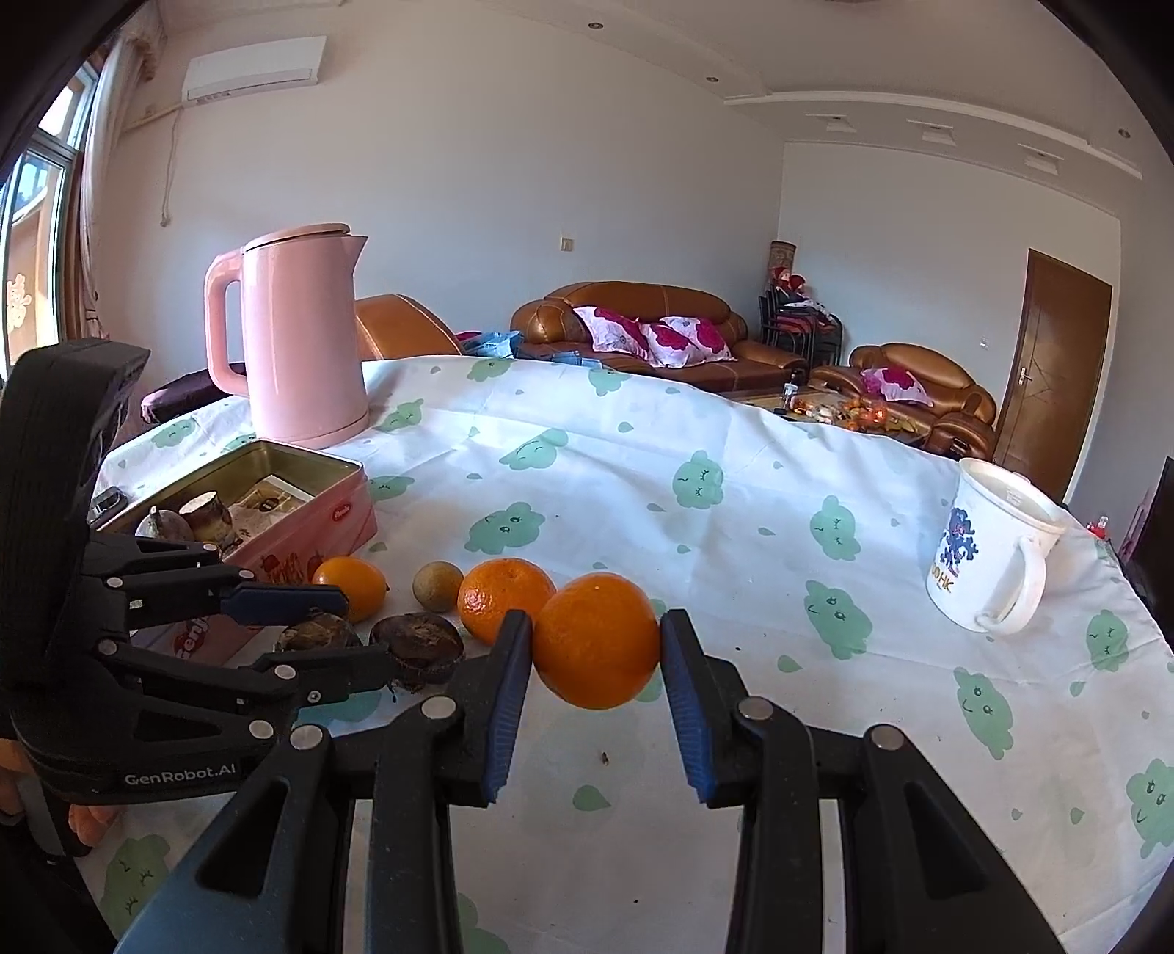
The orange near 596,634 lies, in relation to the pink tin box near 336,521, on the right side of it in the image.
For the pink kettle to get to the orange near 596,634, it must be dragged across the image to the right.
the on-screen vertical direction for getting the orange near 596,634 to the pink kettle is up
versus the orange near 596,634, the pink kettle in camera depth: farther
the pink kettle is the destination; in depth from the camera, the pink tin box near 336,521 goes farther
